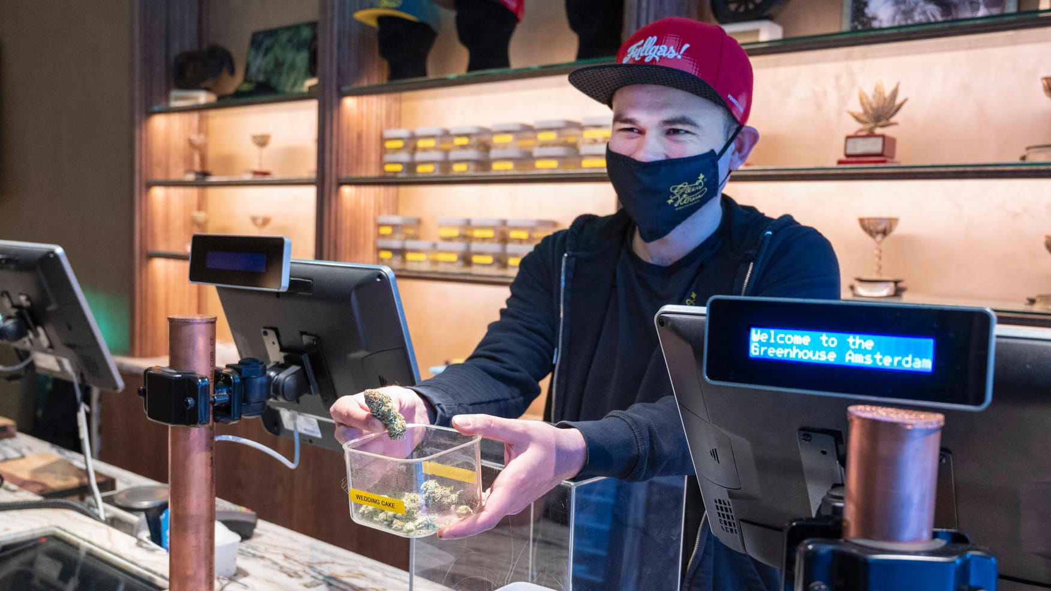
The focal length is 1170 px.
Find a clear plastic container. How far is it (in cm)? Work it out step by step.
Location: (413, 479)
Edges: (347, 487), (480, 472)
Apparent size = sqrt((480 - 347)^2 + (487 - 472)^2) = 134 px
Real size: about 13.7 cm
Distance = focal length * real size / apparent size = 1170 * 13.7 / 134 = 119.6 cm
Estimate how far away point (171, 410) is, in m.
1.25
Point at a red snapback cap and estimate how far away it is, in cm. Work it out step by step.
Location: (677, 65)
Edges: (572, 72), (750, 68)
Apparent size = sqrt((750 - 572)^2 + (72 - 68)^2) = 178 px
Real size: about 26.4 cm
Distance = focal length * real size / apparent size = 1170 * 26.4 / 178 = 173.5 cm
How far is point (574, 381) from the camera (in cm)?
186.8
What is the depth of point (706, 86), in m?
1.70
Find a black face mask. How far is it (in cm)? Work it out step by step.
Location: (664, 187)
Edges: (620, 199), (728, 172)
Apparent size = sqrt((728 - 620)^2 + (199 - 172)^2) = 111 px
Real size: about 17.1 cm
Distance = focal length * real size / apparent size = 1170 * 17.1 / 111 = 180.2 cm
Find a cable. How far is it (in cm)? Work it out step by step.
Location: (85, 444)
Edges: (68, 364), (100, 519)
Apparent size = sqrt((100 - 68)^2 + (519 - 364)^2) = 158 px
Real size: about 26.3 cm
Distance = focal length * real size / apparent size = 1170 * 26.3 / 158 = 194.8 cm
